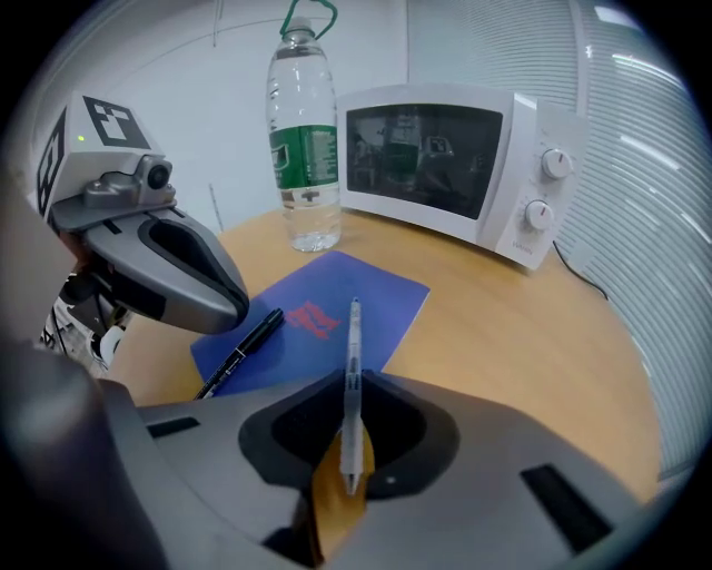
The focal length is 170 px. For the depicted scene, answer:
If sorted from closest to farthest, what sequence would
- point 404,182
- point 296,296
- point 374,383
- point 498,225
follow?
1. point 374,383
2. point 296,296
3. point 498,225
4. point 404,182

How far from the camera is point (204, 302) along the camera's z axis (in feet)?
0.226

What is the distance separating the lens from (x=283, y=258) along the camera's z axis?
0.771 ft

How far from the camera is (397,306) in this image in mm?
161

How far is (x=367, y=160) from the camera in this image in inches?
10.97

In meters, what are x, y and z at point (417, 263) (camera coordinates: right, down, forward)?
(0.085, -0.032, 0.223)

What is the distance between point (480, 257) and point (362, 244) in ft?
0.651

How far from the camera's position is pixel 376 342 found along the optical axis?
13.2 cm

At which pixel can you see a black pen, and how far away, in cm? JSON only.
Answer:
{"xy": [239, 352], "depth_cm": 11.3}

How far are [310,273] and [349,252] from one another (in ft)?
0.232

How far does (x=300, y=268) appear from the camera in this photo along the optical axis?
0.212 meters

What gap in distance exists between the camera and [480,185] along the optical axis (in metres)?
0.192

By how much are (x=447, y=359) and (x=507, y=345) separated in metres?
0.071

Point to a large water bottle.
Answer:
(302, 135)

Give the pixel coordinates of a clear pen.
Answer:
(353,334)

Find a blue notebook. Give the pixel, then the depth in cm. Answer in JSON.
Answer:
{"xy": [373, 295], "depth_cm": 17.3}

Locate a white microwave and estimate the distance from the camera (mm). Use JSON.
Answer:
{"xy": [445, 166], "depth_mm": 209}

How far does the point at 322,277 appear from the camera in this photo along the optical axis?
196 mm

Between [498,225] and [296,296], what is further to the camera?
[498,225]

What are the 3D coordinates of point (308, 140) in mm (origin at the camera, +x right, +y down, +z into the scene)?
(-52, -161, 148)

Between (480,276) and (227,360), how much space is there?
0.977ft
